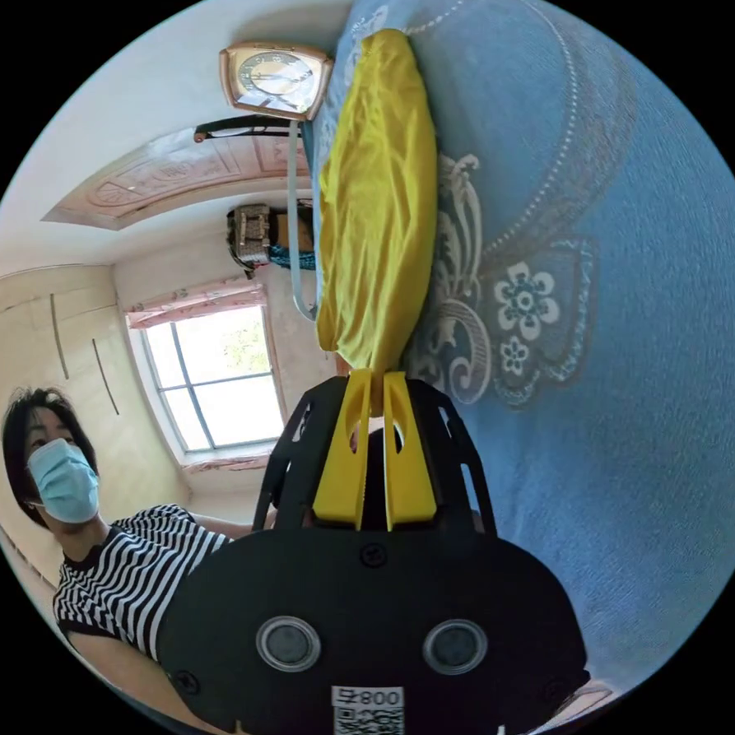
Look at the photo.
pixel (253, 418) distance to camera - 4205 millimeters
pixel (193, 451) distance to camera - 4105 millimeters
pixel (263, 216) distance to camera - 2141 millimeters
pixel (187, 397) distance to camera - 3714 millimeters
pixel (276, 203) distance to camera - 2202 millimeters
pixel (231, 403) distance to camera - 3995 millimeters
